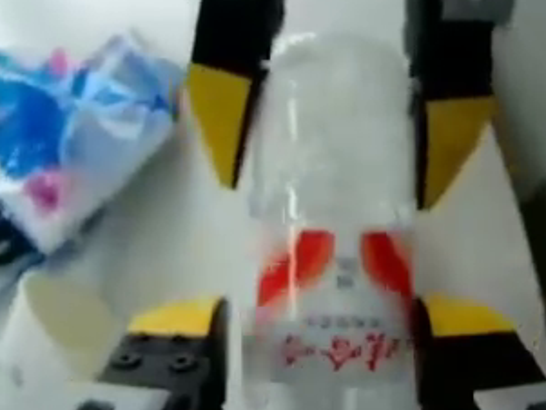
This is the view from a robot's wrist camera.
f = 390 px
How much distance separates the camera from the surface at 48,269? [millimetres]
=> 195mm, roughly.
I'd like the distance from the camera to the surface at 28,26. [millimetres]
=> About 328mm.
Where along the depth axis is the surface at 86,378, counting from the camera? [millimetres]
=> Somewhere near 117mm.
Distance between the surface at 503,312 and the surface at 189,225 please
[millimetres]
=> About 152mm, straight-line.
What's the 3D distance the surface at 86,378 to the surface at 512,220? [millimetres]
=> About 187mm apart.
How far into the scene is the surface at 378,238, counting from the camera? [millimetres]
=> Roughly 99mm.
